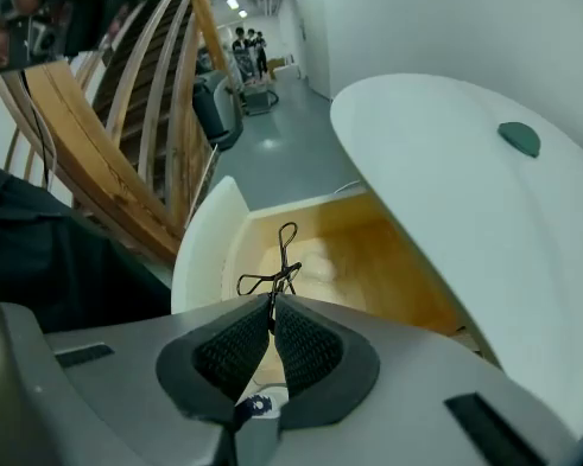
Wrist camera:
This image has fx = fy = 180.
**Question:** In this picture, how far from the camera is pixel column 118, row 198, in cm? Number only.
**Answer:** 39.0

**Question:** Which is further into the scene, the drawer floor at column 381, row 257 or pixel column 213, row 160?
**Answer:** pixel column 213, row 160

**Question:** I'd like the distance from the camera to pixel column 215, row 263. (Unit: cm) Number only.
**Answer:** 21.6

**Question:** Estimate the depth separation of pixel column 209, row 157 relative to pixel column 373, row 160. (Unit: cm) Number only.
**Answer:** 126.9

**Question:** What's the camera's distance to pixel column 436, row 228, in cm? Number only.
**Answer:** 8.9

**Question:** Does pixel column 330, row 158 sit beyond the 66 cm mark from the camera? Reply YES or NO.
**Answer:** YES.

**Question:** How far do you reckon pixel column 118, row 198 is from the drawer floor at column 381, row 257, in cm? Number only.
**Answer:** 70.2

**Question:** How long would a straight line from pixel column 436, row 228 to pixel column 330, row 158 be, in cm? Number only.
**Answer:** 145.4

